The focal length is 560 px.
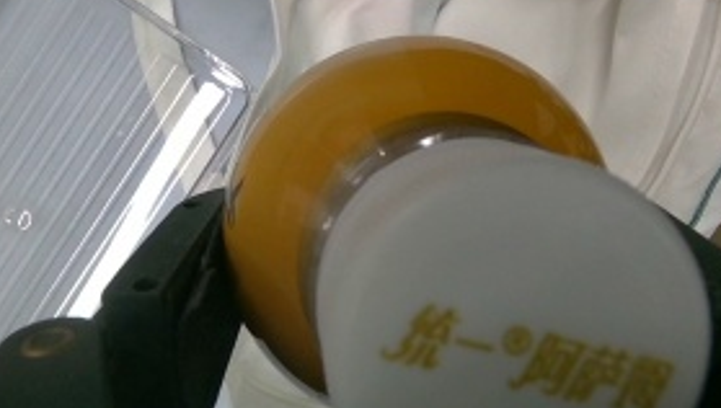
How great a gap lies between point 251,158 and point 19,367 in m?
0.039

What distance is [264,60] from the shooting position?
30.4 centimetres

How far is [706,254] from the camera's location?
8.3 centimetres

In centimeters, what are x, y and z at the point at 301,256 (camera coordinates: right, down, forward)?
(-0.8, 0.7, 7.6)

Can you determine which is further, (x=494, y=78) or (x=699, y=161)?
(x=699, y=161)

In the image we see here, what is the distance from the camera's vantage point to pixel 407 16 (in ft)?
0.791

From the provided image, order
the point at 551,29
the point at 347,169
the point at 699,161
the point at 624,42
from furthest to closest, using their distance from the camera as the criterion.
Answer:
the point at 551,29
the point at 624,42
the point at 699,161
the point at 347,169

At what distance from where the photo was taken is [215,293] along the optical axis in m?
0.083

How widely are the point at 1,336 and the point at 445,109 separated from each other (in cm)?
32.2

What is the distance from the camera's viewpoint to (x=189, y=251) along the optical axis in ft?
0.264

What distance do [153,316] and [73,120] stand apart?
10.50 inches

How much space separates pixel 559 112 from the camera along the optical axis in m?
0.087

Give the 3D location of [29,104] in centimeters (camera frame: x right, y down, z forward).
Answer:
(-17.6, -5.3, 29.3)

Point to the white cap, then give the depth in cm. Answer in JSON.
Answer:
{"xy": [510, 316], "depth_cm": 5.2}

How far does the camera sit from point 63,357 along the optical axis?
0.064 metres

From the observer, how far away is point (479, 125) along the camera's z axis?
0.258ft

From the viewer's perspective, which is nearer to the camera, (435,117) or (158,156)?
(435,117)

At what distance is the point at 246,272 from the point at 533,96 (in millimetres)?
51
